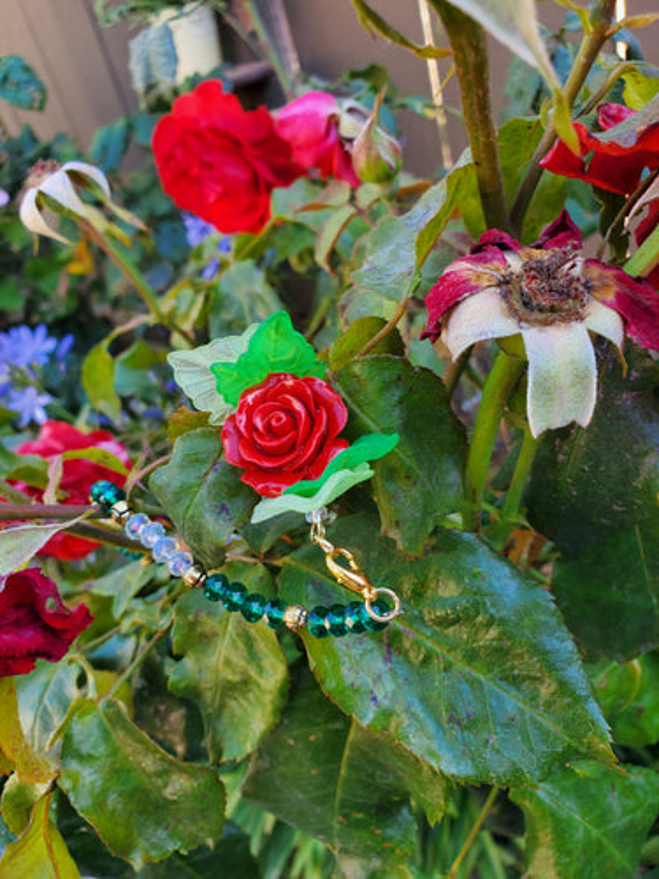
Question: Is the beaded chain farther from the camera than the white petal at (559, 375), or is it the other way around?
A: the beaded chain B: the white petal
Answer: A: the beaded chain

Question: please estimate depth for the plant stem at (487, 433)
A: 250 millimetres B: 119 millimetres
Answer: A: 250 millimetres

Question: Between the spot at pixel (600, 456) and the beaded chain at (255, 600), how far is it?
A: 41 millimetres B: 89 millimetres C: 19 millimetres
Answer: B: 89 millimetres

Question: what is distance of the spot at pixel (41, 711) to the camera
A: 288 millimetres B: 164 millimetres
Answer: A: 288 millimetres

